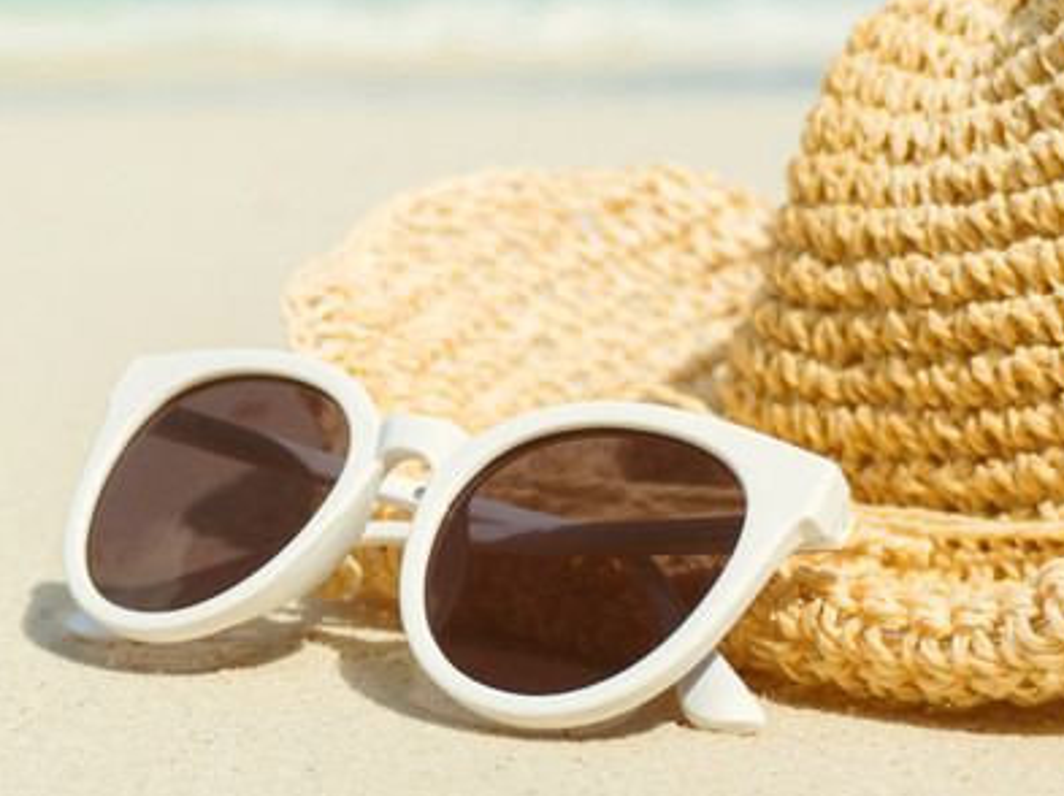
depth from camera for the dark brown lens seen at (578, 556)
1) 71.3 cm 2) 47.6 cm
2
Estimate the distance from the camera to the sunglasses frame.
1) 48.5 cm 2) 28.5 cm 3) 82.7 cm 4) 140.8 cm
1
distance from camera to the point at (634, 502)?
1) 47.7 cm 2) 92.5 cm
1
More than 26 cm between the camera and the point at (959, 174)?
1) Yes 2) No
1
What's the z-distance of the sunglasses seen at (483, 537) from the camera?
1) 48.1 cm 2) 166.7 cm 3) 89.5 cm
1
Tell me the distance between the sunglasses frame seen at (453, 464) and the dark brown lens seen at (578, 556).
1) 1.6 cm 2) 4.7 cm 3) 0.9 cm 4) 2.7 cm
4
